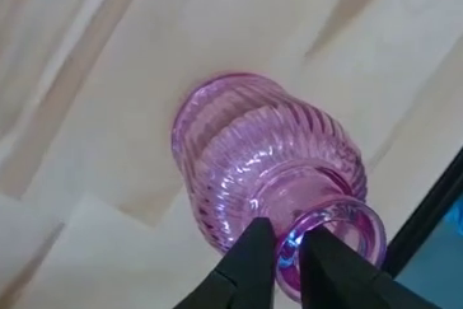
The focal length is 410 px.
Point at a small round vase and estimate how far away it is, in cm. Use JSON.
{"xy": [262, 171], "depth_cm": 11.7}
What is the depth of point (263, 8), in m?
0.222
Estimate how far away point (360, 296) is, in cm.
6.6
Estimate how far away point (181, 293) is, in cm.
26.3
